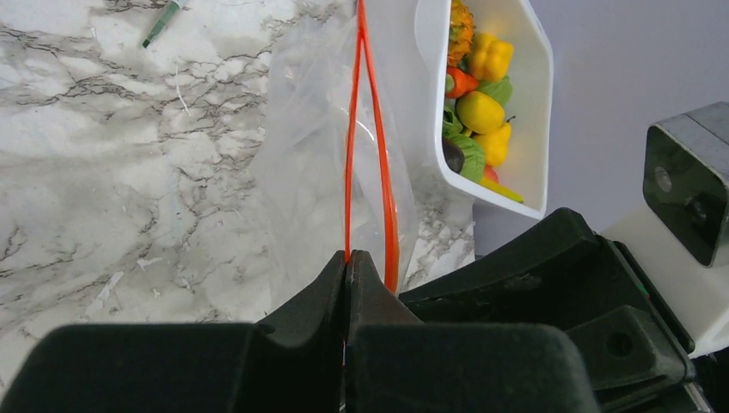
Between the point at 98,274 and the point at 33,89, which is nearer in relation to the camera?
the point at 33,89

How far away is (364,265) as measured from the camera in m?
0.12

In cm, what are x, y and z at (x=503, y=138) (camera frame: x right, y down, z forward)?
(24.2, -12.9, 66.5)

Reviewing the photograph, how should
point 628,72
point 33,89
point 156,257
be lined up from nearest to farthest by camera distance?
point 33,89, point 156,257, point 628,72

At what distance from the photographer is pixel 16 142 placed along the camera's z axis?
0.23 metres

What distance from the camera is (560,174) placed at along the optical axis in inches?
27.68

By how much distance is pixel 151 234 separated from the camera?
0.29 m

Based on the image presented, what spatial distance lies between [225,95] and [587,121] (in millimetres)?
620

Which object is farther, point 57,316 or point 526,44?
point 526,44

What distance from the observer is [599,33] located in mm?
628

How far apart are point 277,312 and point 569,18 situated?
2.525ft

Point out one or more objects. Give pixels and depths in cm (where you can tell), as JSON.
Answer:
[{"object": "thin green-grey stick", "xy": [162, 21], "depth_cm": 28.8}, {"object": "zipper", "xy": [348, 172]}, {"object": "zip-top bag", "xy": [301, 146], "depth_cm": 39.6}]

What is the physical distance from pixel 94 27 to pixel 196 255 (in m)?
0.18

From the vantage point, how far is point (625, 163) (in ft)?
2.10

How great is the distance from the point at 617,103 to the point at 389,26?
18.22 inches

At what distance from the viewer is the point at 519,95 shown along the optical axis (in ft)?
2.27

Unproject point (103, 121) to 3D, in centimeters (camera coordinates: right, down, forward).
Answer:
(-18.7, -6.3, 26.1)

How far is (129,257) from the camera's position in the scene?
27.6 cm
